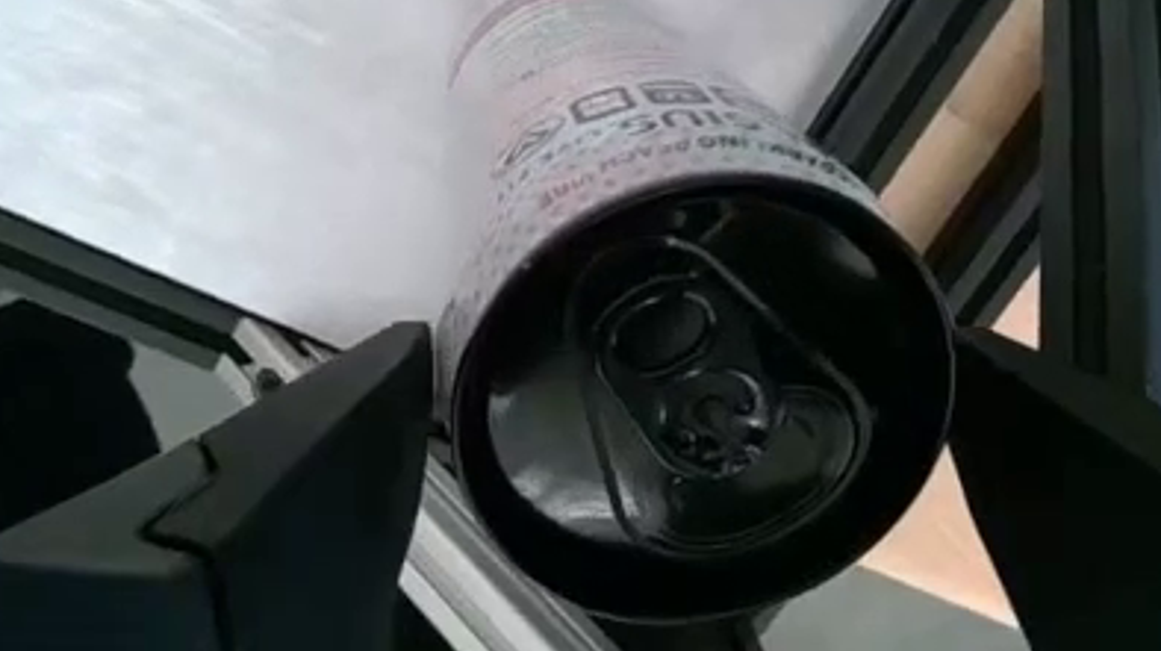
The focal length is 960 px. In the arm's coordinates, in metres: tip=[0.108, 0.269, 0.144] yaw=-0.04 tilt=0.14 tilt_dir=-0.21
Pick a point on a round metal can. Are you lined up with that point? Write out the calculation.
Round metal can: at (688, 331)
Where the gripper would land: (694, 364)
Offset right in the picture ~ -0.001 m
Offset up in the picture ~ 0.006 m
Picture right, in the arm's axes = (cos(yaw), sin(yaw)) = (cos(-0.04), sin(-0.04)) = (0.999, -0.040)
Picture up, in the arm's axes = (-sin(yaw), cos(yaw)) = (0.040, 0.999)
Move = offset right * picture right + offset up * picture up = -0.001 * (0.999, -0.040) + 0.006 * (0.040, 0.999) = (-0.001, 0.006) m
Goal = tip + move = (0.108, 0.269) + (-0.001, 0.006) = (0.107, 0.275) m
Distance to move = sqrt((-0.001)**2 + 0.006**2) = 0.006 m
Lined up (within 0.02 m)? 0.006 < 0.02, so yes
